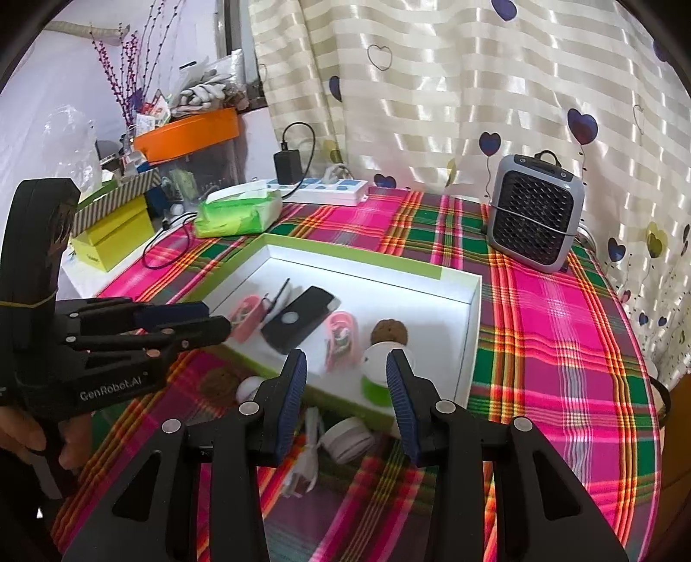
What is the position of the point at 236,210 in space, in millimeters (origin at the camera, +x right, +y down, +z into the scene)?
(-170, -123, 378)

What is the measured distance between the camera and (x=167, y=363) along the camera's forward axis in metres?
0.107

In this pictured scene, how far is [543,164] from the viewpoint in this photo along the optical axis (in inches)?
8.52

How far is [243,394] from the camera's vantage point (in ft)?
0.532

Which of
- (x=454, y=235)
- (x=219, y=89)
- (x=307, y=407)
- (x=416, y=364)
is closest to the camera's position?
(x=307, y=407)

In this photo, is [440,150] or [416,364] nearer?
[416,364]

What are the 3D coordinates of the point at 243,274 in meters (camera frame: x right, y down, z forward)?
(-0.114, -0.017, 0.283)

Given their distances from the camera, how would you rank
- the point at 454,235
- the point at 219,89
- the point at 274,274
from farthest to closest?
the point at 219,89
the point at 454,235
the point at 274,274

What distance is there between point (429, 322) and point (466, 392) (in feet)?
0.302

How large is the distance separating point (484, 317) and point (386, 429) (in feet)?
0.480

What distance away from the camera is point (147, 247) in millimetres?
398

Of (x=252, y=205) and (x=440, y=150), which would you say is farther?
(x=440, y=150)

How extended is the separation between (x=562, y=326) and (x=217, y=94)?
0.692 meters

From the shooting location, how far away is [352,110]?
40.5 cm

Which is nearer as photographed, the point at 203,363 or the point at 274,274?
the point at 203,363

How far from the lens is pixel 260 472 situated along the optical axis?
0.135m

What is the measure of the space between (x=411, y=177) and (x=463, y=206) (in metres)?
0.117

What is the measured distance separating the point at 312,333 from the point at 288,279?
0.080 meters

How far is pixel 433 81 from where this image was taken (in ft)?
1.086

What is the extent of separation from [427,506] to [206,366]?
0.658 feet

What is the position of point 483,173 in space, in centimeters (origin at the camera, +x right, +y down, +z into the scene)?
(25.0, -21.0, 39.8)

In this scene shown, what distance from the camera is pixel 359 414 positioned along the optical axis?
0.146 m

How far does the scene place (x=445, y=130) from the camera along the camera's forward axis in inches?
14.97
